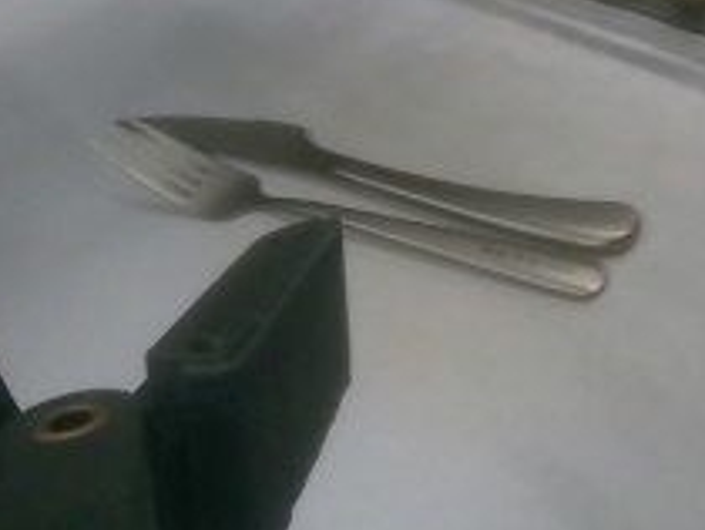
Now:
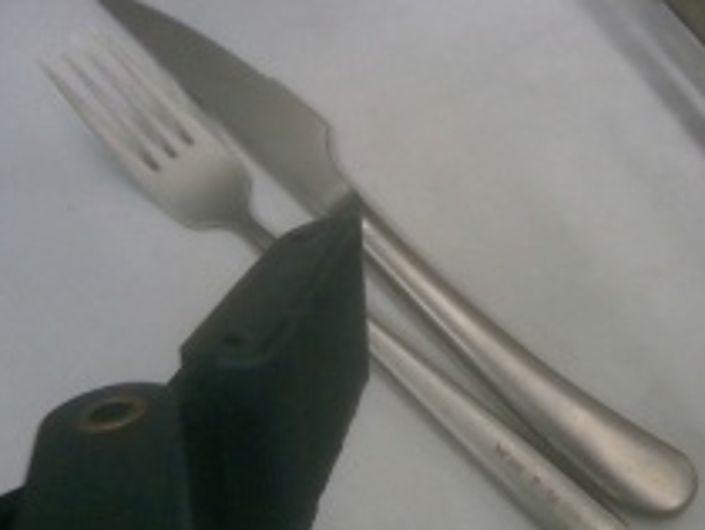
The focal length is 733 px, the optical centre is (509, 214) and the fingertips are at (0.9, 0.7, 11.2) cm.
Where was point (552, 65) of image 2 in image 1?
[451, 39]
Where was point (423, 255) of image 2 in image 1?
[394, 171]
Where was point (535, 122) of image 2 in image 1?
[450, 73]
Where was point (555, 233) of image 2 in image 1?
[485, 124]
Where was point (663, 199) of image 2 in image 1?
[555, 79]
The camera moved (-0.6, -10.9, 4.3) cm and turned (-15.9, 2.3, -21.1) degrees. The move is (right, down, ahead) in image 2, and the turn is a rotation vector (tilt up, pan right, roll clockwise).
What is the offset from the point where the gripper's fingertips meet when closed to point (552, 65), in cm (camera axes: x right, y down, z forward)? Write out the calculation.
Match in image 1: (451, 39)
Lens distortion: small
Without the rotation = (451, 39) rotated by (15.9, -2.3, 21.1) degrees = (529, -210)
Shift in y = -210 - 65 = -275 px
Pixels from centre = -210 - 214 = -424 px
Depth = (focal length * move down - pixels from centre * move ahead) / shift = (733 * (-10.9) - (-424) * 4.3) / (-275) = (-7989.7 - (-1823.2)) / (-275) = -6166.5 / (-275) = 22.4 cm
Right of the camera = (x - centre x) * depth / focal length = (552 - 509) * 22.4 / 733 = 1.3 cm
Down from the camera = (y - centre y) * depth / focal length = (65 - 214) * 22.4 / 733 = -4.6 cm
Offset = (right, down, depth) - fingertips = (1.3, -4.6, 22.4) - (0.9, 0.7, 11.2) = (0.4, -5.3, 11.2) cm
Between the fingers? no
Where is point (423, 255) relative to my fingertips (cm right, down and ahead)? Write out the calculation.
Match in image 1: (394, 171)
Lens distortion: small
Without the rotation = (394, 171) rotated by (15.9, -2.3, 21.1) degrees = (420, -87)
Shift in y = -87 - 255 = -342 px
Pixels from centre = -87 - 214 = -301 px
Depth = (focal length * move down - pixels from centre * move ahead) / shift = (733 * (-10.9) - (-301) * 4.3) / (-342) = (-7989.7 - (-1294.3)) / (-342) = -6695.4 / (-342) = 19.6 cm
Right of the camera = (x - centre x) * depth / focal length = (423 - 509) * 19.6 / 733 = -2.3 cm
Down from the camera = (y - centre y) * depth / focal length = (255 - 214) * 19.6 / 733 = 1.1 cm
Offset = (right, down, depth) - fingertips = (-2.3, 1.1, 19.6) - (0.9, 0.7, 11.2) = (-3.2, 0.4, 8.4) cm
Between the fingers? no
